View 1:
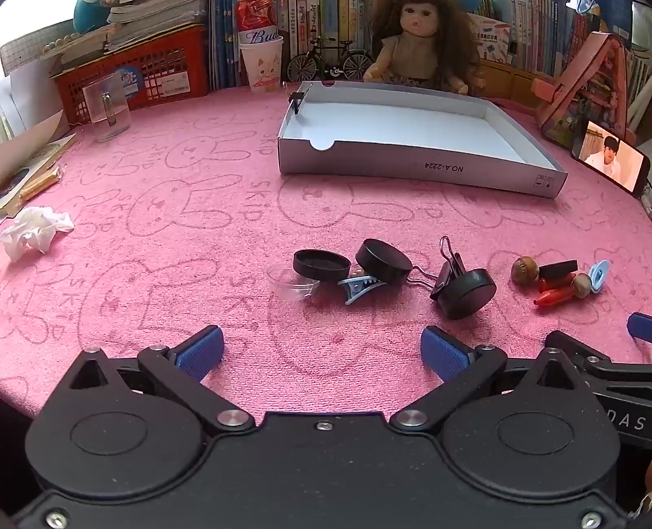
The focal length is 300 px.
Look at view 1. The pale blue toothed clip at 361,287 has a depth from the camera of 6.7 inches.
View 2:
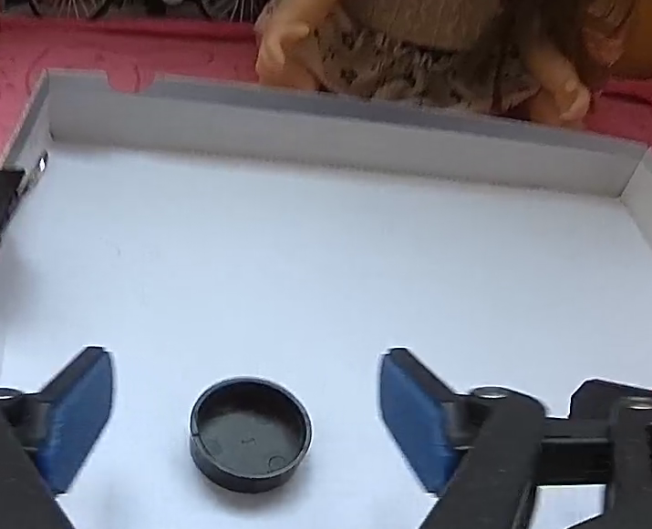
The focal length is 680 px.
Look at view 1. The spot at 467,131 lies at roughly 14.5 inches from the camera.
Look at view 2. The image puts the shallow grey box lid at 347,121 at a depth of 11.7 inches.
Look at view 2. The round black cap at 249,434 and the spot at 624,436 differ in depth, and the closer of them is the spot at 624,436.
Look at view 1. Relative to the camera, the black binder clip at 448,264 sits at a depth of 6.9 inches.
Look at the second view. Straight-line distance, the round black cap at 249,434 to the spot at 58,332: 2.8 inches.
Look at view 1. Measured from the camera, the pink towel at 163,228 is 8.7 inches away.
